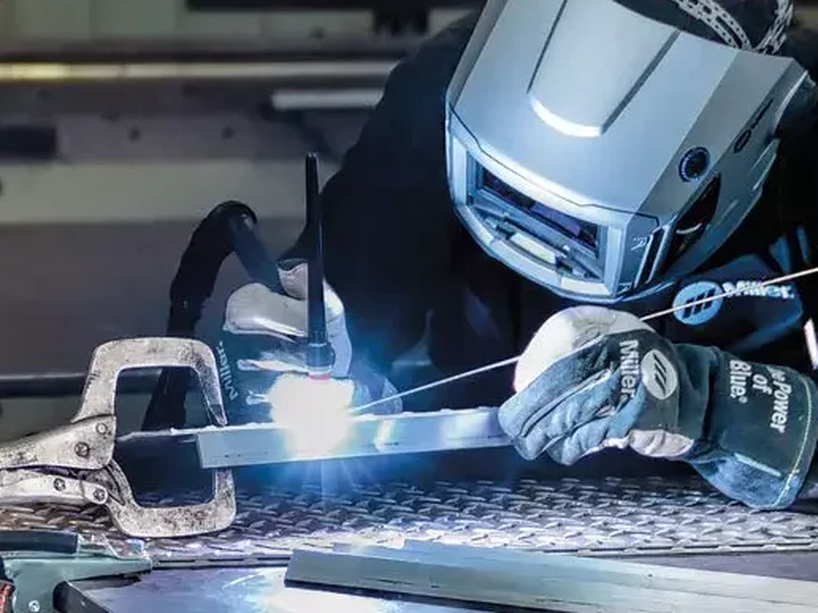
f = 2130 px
I need to know: is the surface at (61, 72) nearer the camera than the surface at (606, 40) is?
(A) No
(B) Yes
Answer:
A
Estimate the camera's range to the gray leather glove at (661, 404).
(A) 3.2 feet
(B) 2.1 feet
(C) 5.0 feet
(D) 7.8 feet
Answer:
C
Which is at a greater distance from the camera, the welding helmet or the surface at (286, 213)?
(A) the surface at (286, 213)
(B) the welding helmet
Answer:
A
